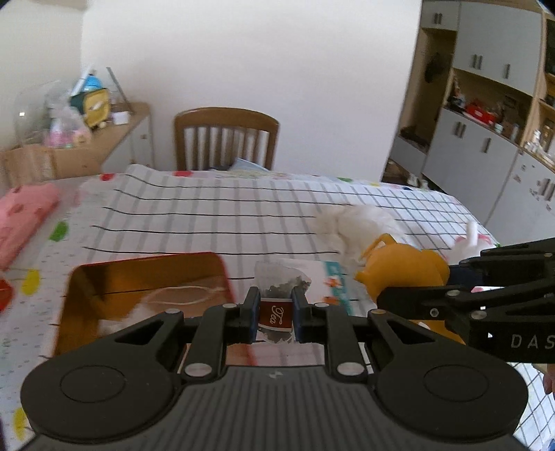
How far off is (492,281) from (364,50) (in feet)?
4.18

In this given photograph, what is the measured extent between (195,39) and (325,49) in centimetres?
57.8

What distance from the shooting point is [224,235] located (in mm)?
402

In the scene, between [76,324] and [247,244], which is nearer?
[76,324]

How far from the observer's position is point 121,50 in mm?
765

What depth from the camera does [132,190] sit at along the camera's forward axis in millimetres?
442

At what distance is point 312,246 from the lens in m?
0.41

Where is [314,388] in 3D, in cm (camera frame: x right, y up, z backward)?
(0.9, -3.7, -5.3)

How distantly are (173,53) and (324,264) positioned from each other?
1.07m

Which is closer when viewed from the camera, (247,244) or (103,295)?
(103,295)

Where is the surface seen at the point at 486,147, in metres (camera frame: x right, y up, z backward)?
(1.833, 0.721, -1.606)

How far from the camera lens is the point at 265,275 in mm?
153

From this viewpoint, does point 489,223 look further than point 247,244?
Yes

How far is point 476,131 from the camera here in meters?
1.68

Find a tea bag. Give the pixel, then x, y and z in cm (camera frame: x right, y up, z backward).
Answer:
(278, 305), at (0.2, -4.0, -13.4)

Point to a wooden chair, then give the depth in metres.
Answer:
[225, 139], 1.107 metres

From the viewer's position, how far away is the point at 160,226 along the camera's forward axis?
39.8 cm

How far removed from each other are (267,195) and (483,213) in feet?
7.29

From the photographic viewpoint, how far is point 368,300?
1.071 feet

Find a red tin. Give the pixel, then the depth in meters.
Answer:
(146, 295), 0.280 meters
